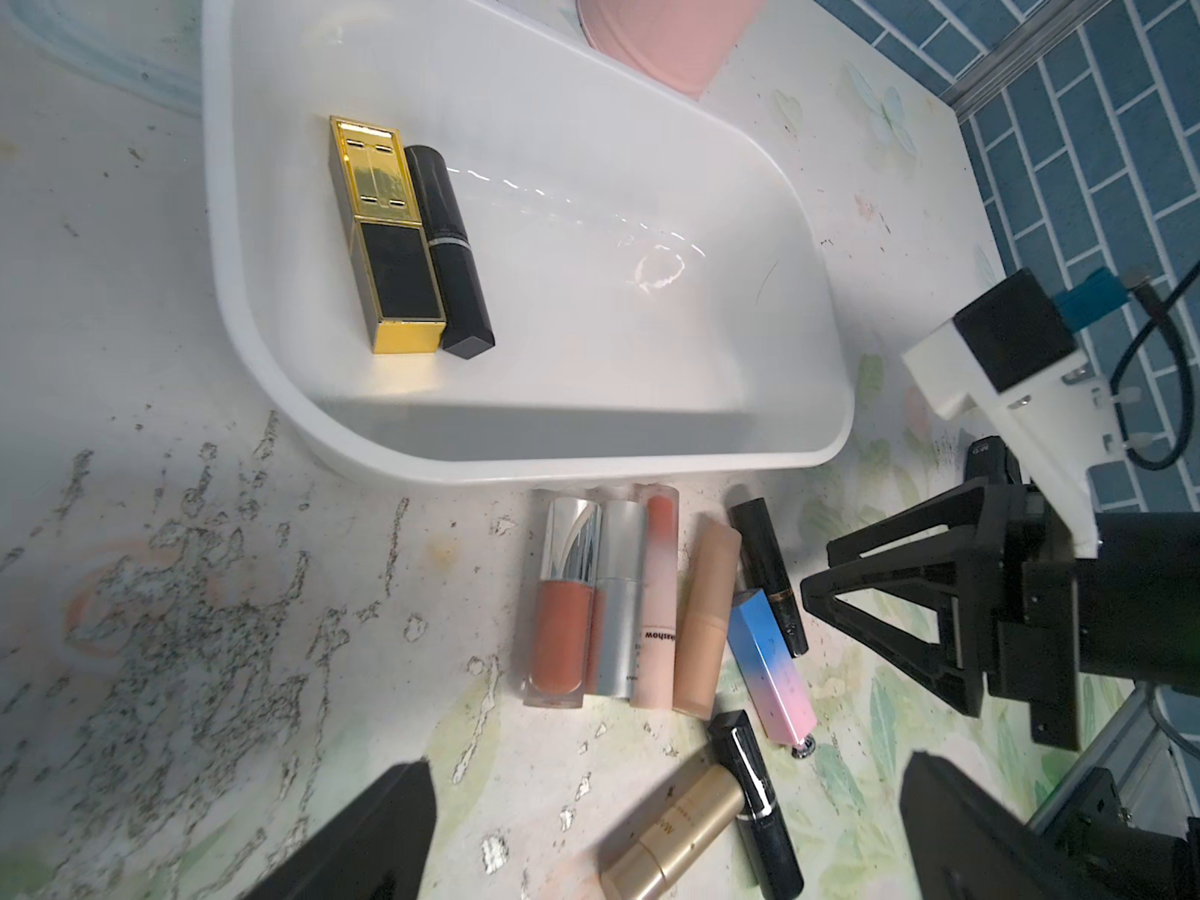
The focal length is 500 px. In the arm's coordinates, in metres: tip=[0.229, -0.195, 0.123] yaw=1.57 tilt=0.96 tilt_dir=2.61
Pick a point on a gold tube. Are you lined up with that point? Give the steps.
Gold tube: pixel (680, 834)
Where the gripper would land if lowered straight down: (482, 715)
Error right in the image ≈ 0.079 m
Error up in the image ≈ -0.045 m
Image right, in the arm's axes = (cos(yaw), sin(yaw)) = (cos(1.57), sin(1.57)) = (0.001, 1.000)
Image up, in the arm's axes = (-sin(yaw), cos(yaw)) = (-1.000, 0.001)
Move = error right × image right + error up × image up = 0.079 × (0.001, 1.000) + (-0.045) × (-1.000, 0.001) = (0.045, 0.079) m
New position = tip + move = (0.229, -0.195) + (0.045, 0.079) = (0.274, -0.116) m
Distance to move = √(0.045² + 0.079²) = 0.091 m
Lined up (within 0.02 m)? 0.091 ≥ 0.02, so no
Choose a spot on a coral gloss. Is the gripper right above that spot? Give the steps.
Coral gloss: pixel (560, 624)
Where the gripper would land if lowered straight down: (482, 715)
Error right in the image ≈ 0.020 m
Error up in the image ≈ 0.030 m
Image right, in the arm's axes = (cos(yaw), sin(yaw)) = (cos(1.57), sin(1.57)) = (0.001, 1.000)
Image up, in the arm's axes = (-sin(yaw), cos(yaw)) = (-1.000, 0.001)
Move = error right × image right + error up × image up = 0.020 × (0.001, 1.000) + 0.030 × (-1.000, 0.001) = (-0.030, 0.020) m
New position = tip + move = (0.229, -0.195) + (-0.030, 0.020) = (0.199, -0.175) m
Distance to move = √((-0.030)² + 0.020²) = 0.036 m
Lined up (within 0.02 m)? 0.036 ≥ 0.02, so no
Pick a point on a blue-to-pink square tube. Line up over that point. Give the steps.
Blue-to-pink square tube: pixel (770, 669)
Where the gripper would land if lowered straight down: (482, 715)
Error right in the image ≈ 0.131 m
Error up in the image ≈ 0.013 m
Image right, in the arm's axes = (cos(yaw), sin(yaw)) = (cos(1.57), sin(1.57)) = (0.001, 1.000)
Image up, in the arm's axes = (-sin(yaw), cos(yaw)) = (-1.000, 0.001)
Move = error right × image right + error up × image up = 0.131 × (0.001, 1.000) + 0.013 × (-1.000, 0.001) = (-0.013, 0.131) m
New position = tip + move = (0.229, -0.195) + (-0.013, 0.131) = (0.216, -0.064) m
Distance to move = √((-0.013)² + 0.131²) = 0.132 m
Already lined up (within 0.02 m)? 0.132 ≥ 0.02, so no
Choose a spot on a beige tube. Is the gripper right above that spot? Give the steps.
Beige tube: pixel (706, 624)
Where the gripper would land if lowered straight down: (482, 715)
Error right in the image ≈ 0.093 m
Error up in the image ≈ 0.032 m
Image right, in the arm's axes = (cos(yaw), sin(yaw)) = (cos(1.57), sin(1.57)) = (0.001, 1.000)
Image up, in the arm's axes = (-sin(yaw), cos(yaw)) = (-1.000, 0.001)
Move = error right × image right + error up × image up = 0.093 × (0.001, 1.000) + 0.032 × (-1.000, 0.001) = (-0.032, 0.093) m
New position = tip + move = (0.229, -0.195) + (-0.032, 0.093) = (0.197, -0.102) m
Distance to move = √((-0.032)² + 0.093²) = 0.098 m
Lined up (within 0.02 m)? 0.098 ≥ 0.02, so no
